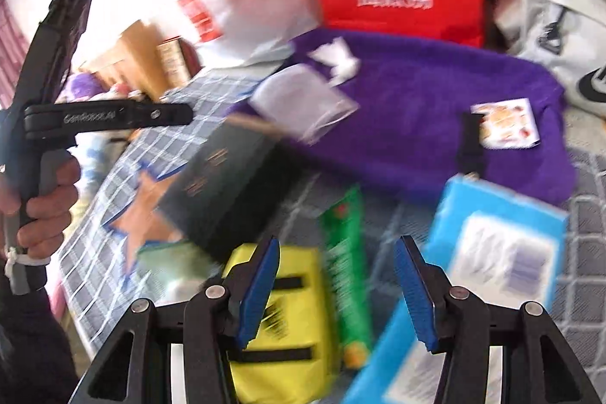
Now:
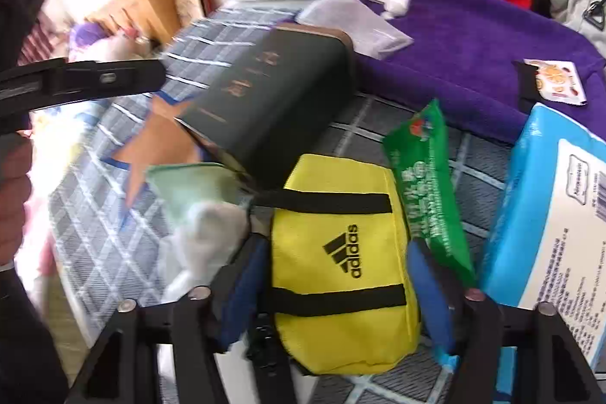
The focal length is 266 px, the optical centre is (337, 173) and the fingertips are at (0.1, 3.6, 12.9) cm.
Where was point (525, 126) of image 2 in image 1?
[439, 201]
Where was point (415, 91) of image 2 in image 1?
[347, 171]
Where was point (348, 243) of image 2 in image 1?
[276, 312]
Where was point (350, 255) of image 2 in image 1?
[275, 322]
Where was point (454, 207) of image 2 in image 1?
[360, 285]
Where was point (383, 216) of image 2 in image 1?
[303, 291]
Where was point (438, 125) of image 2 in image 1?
[355, 210]
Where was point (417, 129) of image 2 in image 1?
[339, 213]
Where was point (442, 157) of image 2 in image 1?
[357, 239]
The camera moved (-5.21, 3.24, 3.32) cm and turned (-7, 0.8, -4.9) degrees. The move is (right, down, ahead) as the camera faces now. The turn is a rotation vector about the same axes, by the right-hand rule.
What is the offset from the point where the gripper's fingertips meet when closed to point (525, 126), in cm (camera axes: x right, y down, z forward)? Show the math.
Same point in image 1: (439, 201)
Lens distortion: too large to triangulate
Depth by eye ≈ 14.1 cm
Right of the camera ≈ 12.4 cm
Down from the camera ≈ -3.1 cm
Offset = (right, down, depth) - fingertips = (12.4, -3.1, 14.1) - (0.1, 3.6, 12.9) = (12.3, -6.7, 1.2) cm
Between the fingers? no
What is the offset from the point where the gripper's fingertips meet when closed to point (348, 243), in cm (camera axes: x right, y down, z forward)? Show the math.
Same point in image 1: (276, 312)
Lens distortion: too large to triangulate
Depth by eye ≈ 12.1 cm
Right of the camera = (x - centre x) × depth / focal length = (348 - 337) × 12.1 / 266 = 0.5 cm
Down from the camera = (y - centre y) × depth / focal length = (243 - 173) × 12.1 / 266 = 3.2 cm
Offset = (right, down, depth) - fingertips = (0.5, 3.2, 12.1) - (0.1, 3.6, 12.9) = (0.4, -0.4, -0.8) cm
Between the fingers? yes
